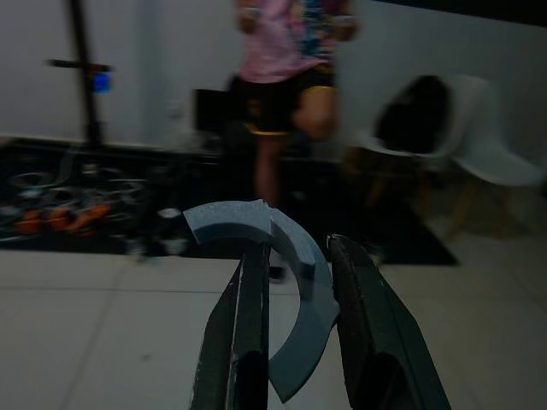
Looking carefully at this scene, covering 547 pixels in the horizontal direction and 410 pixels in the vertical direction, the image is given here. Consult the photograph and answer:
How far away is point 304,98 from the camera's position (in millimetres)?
1087

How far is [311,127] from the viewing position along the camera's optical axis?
1.062 meters

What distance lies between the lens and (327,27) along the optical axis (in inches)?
45.91

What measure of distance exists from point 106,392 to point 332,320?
3.394 ft

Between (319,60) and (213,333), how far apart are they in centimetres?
119.0

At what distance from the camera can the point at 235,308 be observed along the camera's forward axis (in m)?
0.077

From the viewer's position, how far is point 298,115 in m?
1.109

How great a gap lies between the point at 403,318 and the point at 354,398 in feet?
0.067

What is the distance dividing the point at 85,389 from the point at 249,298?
1.058m

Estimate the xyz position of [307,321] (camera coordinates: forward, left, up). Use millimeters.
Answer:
(89, -9, -30)

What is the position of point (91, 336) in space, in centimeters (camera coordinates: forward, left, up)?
(102.4, 53.4, -39.2)

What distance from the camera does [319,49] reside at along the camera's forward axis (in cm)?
116.0

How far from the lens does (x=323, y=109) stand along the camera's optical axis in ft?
3.389

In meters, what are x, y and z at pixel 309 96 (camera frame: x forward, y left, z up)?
(1.069, -0.113, 0.324)

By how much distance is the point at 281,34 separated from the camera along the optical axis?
1.145 metres

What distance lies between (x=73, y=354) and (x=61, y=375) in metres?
0.060

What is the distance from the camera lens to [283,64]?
1166mm
